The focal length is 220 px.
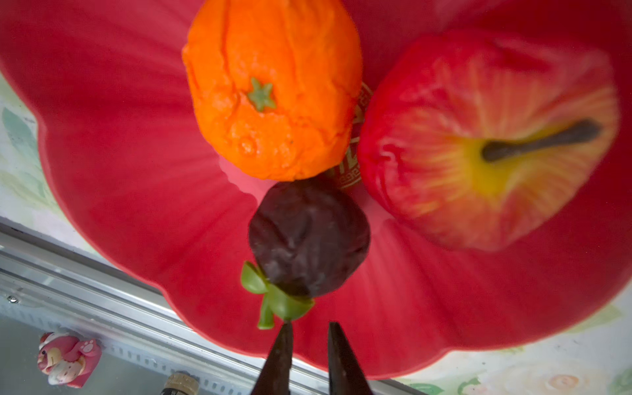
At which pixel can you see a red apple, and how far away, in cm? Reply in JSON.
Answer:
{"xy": [489, 137], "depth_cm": 5.7}

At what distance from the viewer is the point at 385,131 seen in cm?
6.6

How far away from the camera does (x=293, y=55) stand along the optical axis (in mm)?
67

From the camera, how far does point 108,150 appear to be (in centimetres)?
10.7

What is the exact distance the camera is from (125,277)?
0.740ft

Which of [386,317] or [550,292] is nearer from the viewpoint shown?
[550,292]

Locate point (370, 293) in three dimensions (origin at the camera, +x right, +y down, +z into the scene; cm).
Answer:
(4.1, 5.3, 14.8)

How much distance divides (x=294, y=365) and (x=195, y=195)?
0.201 metres

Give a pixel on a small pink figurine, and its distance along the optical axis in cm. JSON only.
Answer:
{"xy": [66, 359], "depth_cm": 23.8}

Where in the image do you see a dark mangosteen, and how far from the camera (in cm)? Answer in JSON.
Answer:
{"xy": [310, 236], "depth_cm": 9.1}

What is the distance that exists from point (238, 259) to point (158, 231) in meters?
0.049

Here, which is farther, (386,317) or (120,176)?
(386,317)

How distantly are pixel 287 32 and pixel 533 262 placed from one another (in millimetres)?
139

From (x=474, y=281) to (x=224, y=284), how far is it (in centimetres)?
14.8

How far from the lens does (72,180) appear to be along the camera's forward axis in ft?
0.339

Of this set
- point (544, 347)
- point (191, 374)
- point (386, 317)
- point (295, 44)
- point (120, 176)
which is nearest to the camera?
point (295, 44)

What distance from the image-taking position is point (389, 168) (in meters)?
0.066

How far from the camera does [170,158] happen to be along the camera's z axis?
125 millimetres

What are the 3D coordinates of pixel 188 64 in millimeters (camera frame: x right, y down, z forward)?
(-41, -46, 74)

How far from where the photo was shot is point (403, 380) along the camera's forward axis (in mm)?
245
